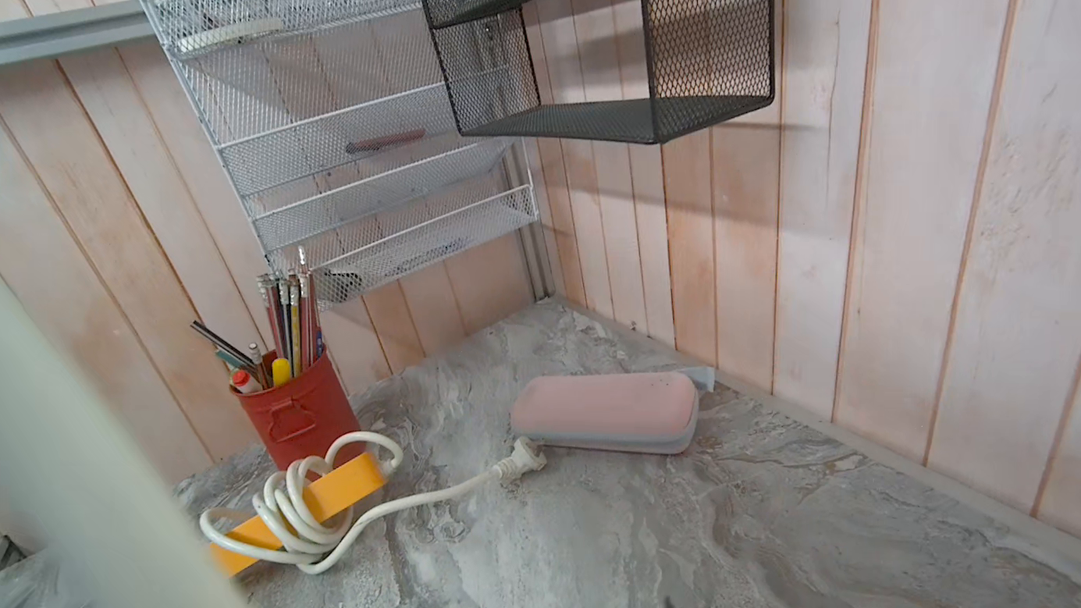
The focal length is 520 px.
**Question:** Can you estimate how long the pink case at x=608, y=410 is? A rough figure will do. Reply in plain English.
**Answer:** Approximately 17 centimeters.

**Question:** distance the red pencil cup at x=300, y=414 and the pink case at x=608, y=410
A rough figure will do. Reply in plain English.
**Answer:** Roughly 29 centimeters in a straight line.

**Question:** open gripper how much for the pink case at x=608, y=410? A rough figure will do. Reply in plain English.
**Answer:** About 7 centimeters.

